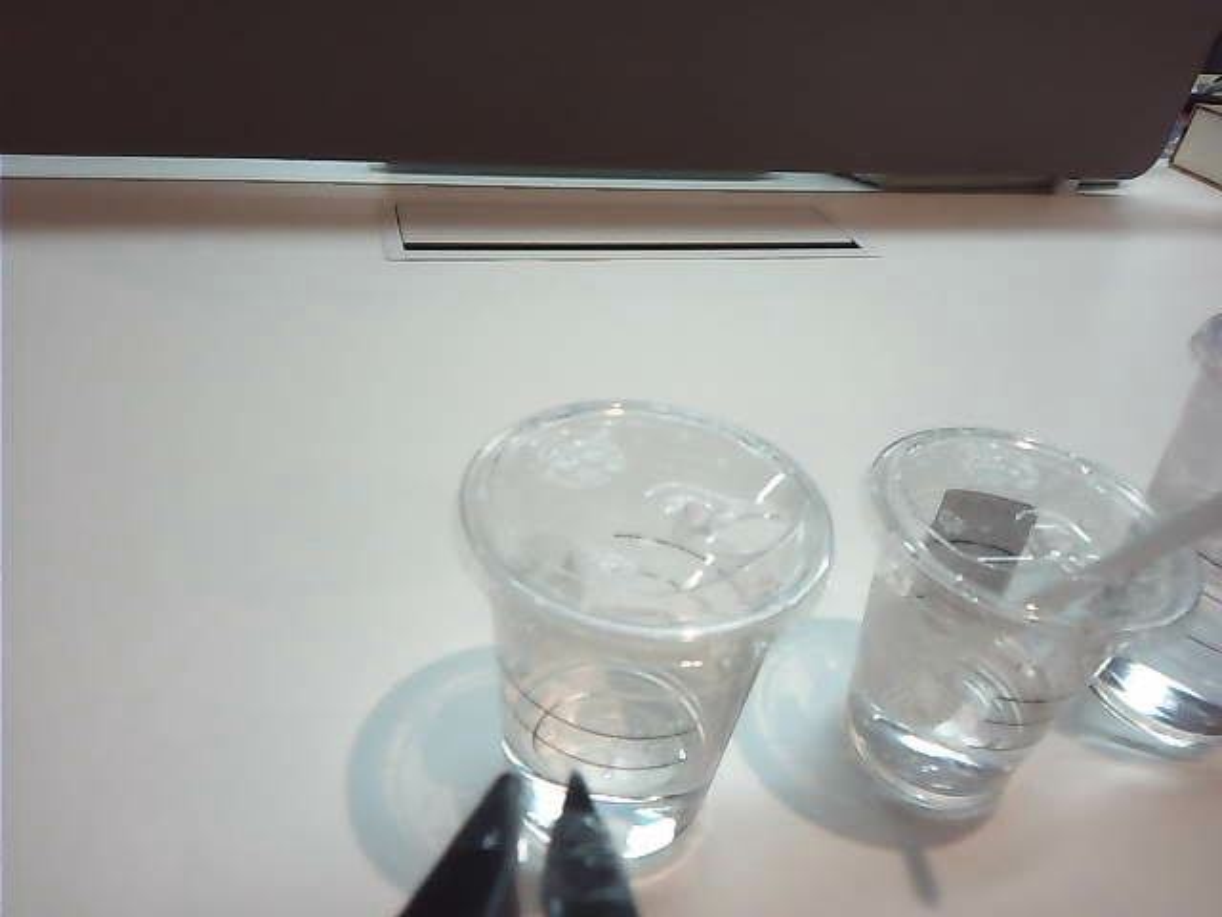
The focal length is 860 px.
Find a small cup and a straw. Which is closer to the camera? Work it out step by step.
Small cup: pixel (646, 539), depth ≈ 21.6 cm
Straw: pixel (1104, 574), depth ≈ 25.2 cm
Depths: 21.6 < 25.2
Answer: small cup
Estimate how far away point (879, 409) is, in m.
0.527
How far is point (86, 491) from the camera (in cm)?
38.8
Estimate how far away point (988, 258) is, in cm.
77.0
